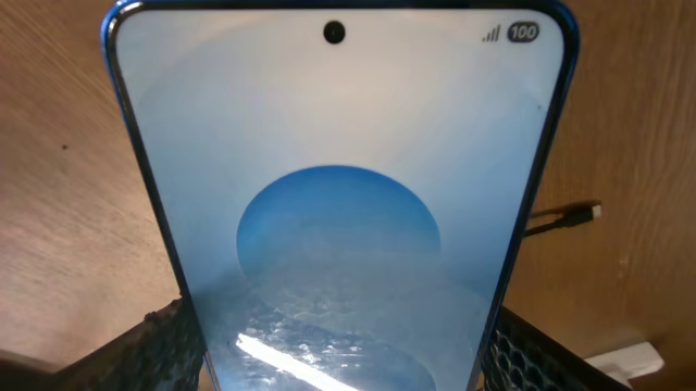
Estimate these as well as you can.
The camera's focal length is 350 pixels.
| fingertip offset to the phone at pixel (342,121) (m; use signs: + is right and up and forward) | 0.000, 0.057, -0.011 |
